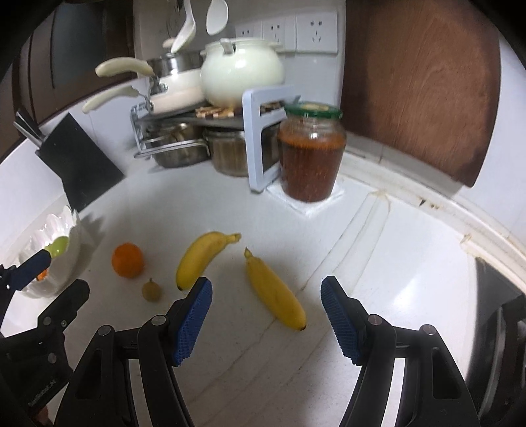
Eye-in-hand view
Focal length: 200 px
[request] What is the position of the small yellow banana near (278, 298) expressed in the camera frame? Axes: x right, y down, z forward. Answer in centimeters.
[reply] (1.2, 6.7, 17.9)
